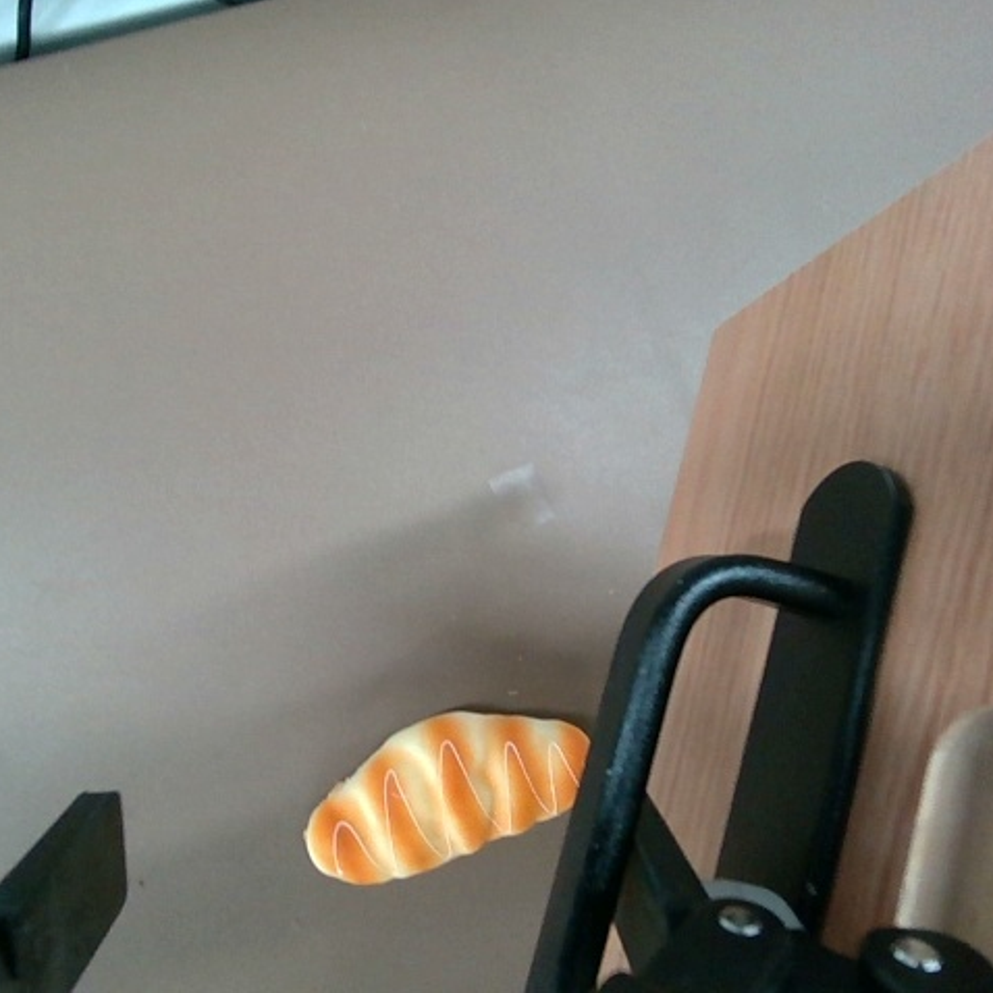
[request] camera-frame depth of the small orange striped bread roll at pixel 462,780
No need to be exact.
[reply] 349 mm
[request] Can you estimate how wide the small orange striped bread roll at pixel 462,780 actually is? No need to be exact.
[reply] 59 mm
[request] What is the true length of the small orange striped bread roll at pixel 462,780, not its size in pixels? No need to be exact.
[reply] 131 mm
